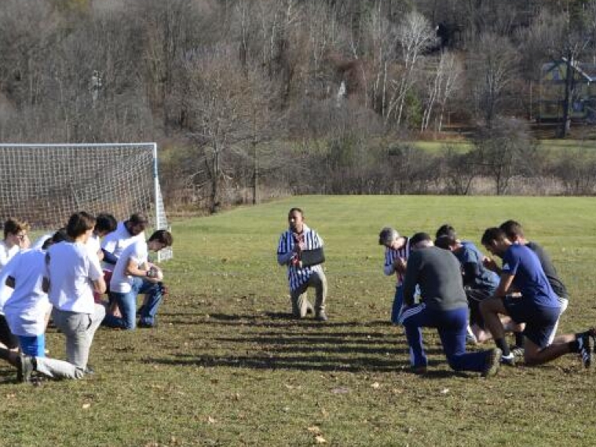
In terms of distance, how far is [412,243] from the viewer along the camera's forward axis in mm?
9910

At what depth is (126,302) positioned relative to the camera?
1172 cm

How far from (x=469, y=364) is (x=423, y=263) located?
1194 mm

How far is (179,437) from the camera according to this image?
6.92 metres

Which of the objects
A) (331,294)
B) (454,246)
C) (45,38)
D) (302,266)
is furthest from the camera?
(45,38)

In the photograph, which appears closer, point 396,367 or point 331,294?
point 396,367

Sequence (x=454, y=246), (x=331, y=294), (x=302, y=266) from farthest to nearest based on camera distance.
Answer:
(x=331, y=294), (x=302, y=266), (x=454, y=246)

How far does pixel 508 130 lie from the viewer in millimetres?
61862

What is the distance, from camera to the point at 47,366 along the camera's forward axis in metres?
8.54

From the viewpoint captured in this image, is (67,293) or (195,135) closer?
(67,293)

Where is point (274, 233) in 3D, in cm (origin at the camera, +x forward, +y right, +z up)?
(2824, -80, -34)

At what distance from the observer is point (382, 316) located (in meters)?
13.1

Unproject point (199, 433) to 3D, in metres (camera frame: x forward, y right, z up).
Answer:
(7.03, -0.83, -1.77)

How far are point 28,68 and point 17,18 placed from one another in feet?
15.2

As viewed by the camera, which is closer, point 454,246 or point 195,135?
point 454,246

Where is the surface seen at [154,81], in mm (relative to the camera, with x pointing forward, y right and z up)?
(66528, -11500, 11377)

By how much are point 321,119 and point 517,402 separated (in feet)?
177

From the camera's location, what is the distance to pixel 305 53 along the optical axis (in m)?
74.6

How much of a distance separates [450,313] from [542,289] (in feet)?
3.99

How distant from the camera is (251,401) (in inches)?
318

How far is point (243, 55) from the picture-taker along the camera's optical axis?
71695mm

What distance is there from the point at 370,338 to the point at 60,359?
4089 mm

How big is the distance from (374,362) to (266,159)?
42615 mm
